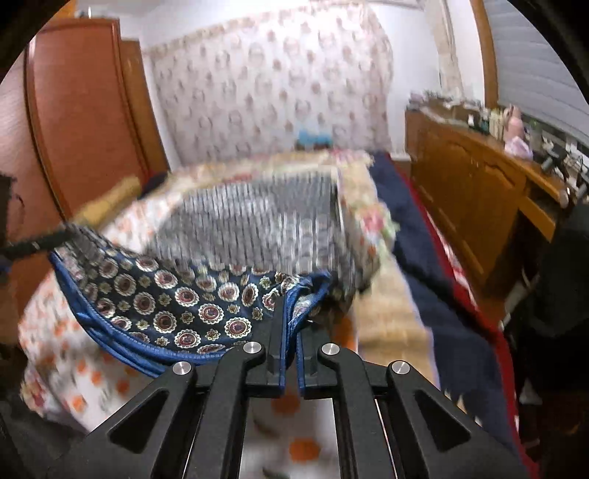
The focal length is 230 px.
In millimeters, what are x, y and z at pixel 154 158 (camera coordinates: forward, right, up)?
(1895, -1367, 868)

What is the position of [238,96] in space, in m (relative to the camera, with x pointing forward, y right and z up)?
(1.764, -0.466, 1.379)

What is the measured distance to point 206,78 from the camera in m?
1.638

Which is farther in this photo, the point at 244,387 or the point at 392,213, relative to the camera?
the point at 392,213

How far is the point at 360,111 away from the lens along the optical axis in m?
1.735

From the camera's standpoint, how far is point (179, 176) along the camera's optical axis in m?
1.387

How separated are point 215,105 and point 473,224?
2312mm

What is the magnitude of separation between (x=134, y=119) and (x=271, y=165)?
39.65 inches

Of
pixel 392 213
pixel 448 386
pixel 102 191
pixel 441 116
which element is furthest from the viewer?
pixel 441 116

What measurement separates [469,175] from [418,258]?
0.876 m

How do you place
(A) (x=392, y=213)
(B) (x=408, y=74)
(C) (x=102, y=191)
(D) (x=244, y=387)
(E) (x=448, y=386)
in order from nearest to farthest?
(D) (x=244, y=387) < (E) (x=448, y=386) < (A) (x=392, y=213) < (C) (x=102, y=191) < (B) (x=408, y=74)

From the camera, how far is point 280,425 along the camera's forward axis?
4.87 inches

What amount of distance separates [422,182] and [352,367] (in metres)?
2.053

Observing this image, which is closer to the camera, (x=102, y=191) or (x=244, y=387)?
(x=244, y=387)

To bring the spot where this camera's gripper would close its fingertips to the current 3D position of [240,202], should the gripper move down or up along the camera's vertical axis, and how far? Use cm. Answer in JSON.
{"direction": "up", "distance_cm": 9.9}

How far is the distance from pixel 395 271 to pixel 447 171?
1.162 m

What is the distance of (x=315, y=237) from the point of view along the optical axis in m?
0.253

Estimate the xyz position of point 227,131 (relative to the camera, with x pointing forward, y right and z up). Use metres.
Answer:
(1.982, -0.599, 1.109)

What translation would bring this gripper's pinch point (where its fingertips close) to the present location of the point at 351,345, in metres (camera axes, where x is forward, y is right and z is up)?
(0.043, 0.052, -0.048)

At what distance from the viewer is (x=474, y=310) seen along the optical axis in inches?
14.29

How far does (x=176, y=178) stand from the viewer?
53.74 inches

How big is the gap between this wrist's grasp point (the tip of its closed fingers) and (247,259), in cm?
13.4

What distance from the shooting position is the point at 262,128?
1959mm

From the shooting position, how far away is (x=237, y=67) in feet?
5.180

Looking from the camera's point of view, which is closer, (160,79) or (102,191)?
(102,191)

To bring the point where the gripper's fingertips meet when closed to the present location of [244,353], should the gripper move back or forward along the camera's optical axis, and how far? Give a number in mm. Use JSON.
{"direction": "back", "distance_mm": 55}

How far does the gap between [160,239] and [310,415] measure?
312 millimetres
